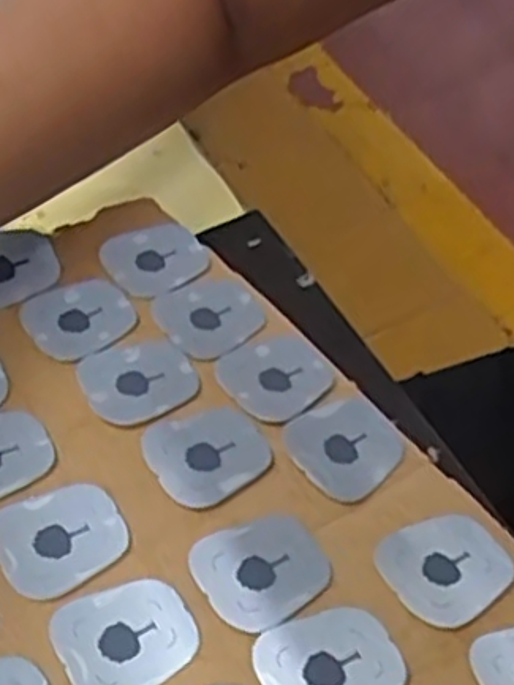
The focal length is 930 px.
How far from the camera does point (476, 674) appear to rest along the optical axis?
0.259m

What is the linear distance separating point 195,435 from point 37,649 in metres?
0.089

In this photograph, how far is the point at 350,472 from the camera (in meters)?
0.304

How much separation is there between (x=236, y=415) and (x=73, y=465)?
0.058 meters

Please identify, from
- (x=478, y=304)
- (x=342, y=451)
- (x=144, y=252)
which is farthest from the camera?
(x=478, y=304)

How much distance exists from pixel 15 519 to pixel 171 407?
0.067 m

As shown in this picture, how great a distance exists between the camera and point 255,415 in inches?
12.38

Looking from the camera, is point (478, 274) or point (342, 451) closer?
point (342, 451)

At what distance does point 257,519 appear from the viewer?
11.26 inches

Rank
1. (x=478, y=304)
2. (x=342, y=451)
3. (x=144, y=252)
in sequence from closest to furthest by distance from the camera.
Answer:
(x=342, y=451)
(x=144, y=252)
(x=478, y=304)

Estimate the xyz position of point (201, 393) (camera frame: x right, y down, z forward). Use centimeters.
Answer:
(-1.9, 1.7, 31.7)

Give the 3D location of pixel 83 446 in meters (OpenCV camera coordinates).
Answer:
(-0.056, 0.033, 0.295)

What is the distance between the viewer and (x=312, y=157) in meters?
1.521

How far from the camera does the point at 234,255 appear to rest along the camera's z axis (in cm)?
38.0

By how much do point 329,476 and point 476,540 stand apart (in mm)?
49

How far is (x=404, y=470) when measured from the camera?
1.020 ft

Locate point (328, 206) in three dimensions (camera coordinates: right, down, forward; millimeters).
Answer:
(107, -207, 1513)

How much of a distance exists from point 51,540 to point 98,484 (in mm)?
24

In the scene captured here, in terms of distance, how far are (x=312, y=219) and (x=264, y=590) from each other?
1.260 metres

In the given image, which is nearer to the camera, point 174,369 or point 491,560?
point 491,560

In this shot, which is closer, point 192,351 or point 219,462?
point 219,462

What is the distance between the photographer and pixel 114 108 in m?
0.340

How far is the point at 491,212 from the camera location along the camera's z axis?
1528 millimetres
